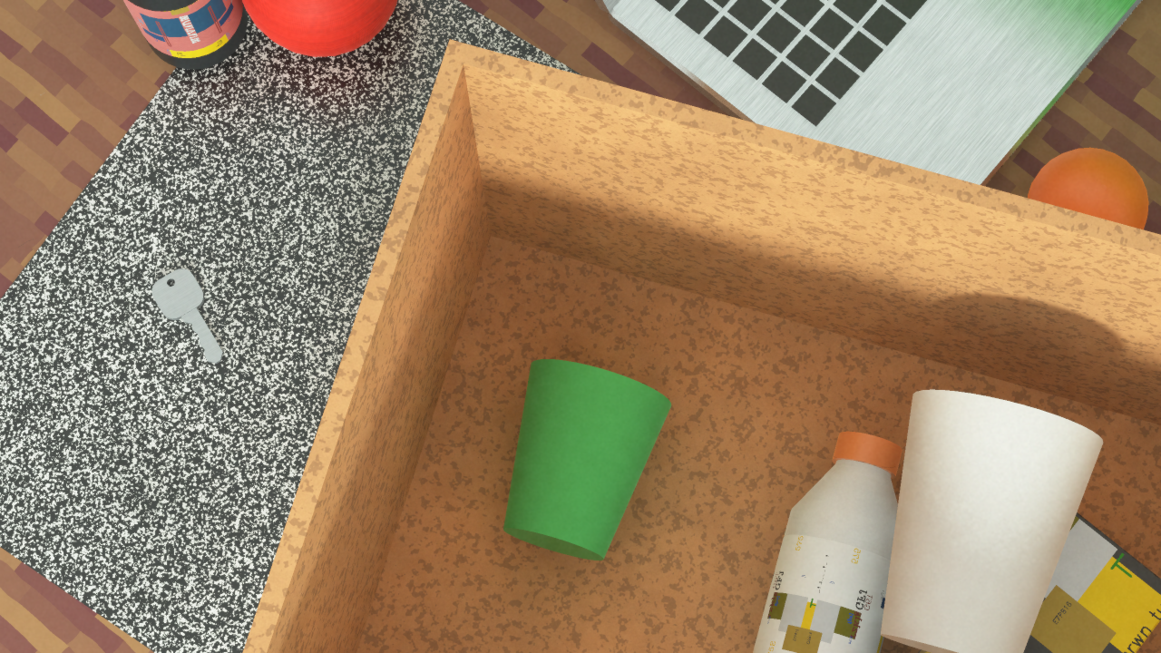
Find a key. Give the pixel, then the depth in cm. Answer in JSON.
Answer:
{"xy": [186, 307], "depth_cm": 88.5}

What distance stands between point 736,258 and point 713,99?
12.6 centimetres

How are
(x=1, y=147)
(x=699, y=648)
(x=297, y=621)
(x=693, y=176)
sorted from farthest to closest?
(x=1, y=147), (x=699, y=648), (x=693, y=176), (x=297, y=621)

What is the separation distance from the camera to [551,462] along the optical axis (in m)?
0.805

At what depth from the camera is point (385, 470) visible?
777 mm

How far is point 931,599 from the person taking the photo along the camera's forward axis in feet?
2.369

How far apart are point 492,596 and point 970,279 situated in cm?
27.0

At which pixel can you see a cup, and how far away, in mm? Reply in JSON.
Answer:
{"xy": [580, 455], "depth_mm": 803}

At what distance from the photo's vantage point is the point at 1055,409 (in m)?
0.873

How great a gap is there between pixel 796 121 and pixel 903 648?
26.3cm

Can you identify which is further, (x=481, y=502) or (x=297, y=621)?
(x=481, y=502)

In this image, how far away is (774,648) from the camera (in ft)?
2.621

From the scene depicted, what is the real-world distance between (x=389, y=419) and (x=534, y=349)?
0.146 m

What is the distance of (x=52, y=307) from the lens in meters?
0.889

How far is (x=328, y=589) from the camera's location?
2.359 ft

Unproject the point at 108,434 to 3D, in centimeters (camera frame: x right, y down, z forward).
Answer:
(-22.8, 5.2, 87.3)

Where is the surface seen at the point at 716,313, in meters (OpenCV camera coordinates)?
(0.066, -0.006, 0.885)

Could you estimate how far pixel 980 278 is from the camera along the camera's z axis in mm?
747

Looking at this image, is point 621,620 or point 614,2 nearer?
point 621,620
